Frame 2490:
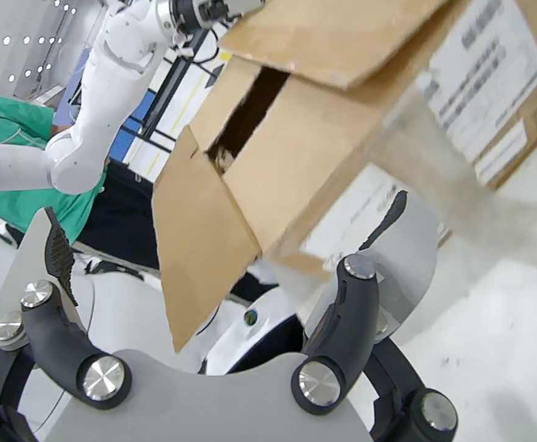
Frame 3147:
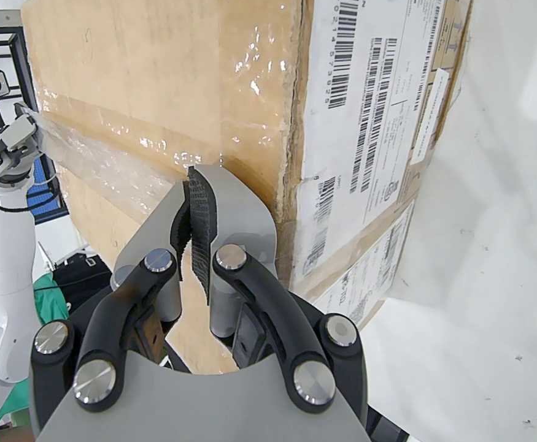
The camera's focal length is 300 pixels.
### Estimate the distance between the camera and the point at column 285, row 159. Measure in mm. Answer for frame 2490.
Approx. 226 millimeters.

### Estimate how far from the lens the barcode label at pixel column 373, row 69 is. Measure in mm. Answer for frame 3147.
Approx. 95 millimeters.

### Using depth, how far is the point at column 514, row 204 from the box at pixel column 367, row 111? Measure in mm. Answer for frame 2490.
Approx. 158 millimeters.

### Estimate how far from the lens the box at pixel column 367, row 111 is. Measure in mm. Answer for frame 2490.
Approx. 184 millimeters.

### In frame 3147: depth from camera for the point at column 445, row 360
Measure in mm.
Approx. 255 millimeters.

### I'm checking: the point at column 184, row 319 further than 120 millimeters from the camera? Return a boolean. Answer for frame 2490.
True

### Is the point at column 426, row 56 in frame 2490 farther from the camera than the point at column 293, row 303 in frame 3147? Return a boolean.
True

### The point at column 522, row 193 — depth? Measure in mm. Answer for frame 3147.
Approx. 180 millimeters.

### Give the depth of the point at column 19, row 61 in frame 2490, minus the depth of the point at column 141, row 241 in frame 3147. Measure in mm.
4079 millimeters.

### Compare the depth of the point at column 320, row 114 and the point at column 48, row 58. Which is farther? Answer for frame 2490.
The point at column 48, row 58.

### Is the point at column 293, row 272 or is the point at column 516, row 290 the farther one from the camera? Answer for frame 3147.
The point at column 516, row 290.

